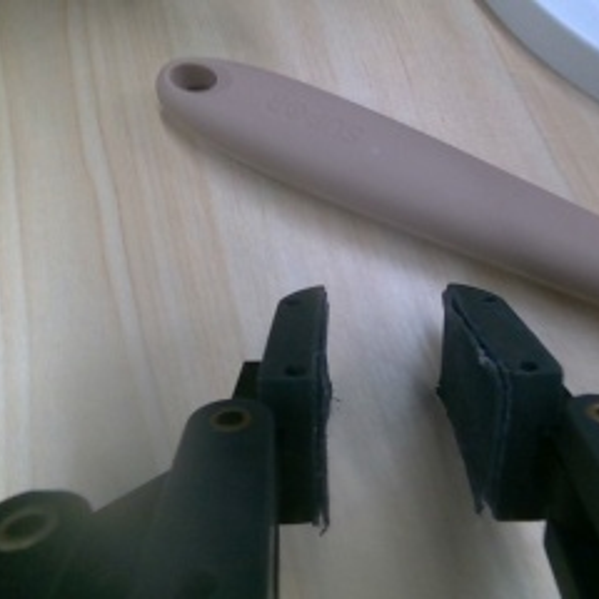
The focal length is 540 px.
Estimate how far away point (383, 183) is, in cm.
11.8
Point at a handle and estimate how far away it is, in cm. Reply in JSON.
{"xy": [460, 193], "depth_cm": 11.5}
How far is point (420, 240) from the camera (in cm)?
12.4
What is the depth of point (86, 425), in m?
0.114
